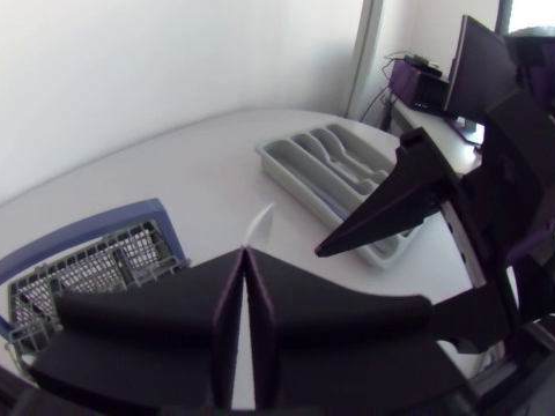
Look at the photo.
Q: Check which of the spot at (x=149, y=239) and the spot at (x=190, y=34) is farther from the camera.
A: The spot at (x=190, y=34).
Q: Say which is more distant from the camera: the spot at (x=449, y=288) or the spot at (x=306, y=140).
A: The spot at (x=306, y=140).
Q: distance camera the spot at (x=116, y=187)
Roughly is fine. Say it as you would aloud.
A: Forty-seven centimetres.
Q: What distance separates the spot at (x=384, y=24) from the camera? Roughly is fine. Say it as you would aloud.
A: One hundred sixteen centimetres.
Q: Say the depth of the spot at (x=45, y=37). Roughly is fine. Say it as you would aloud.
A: Twenty-seven centimetres.
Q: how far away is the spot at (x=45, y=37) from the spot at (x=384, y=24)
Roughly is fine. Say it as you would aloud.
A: One hundred fifty-nine centimetres.
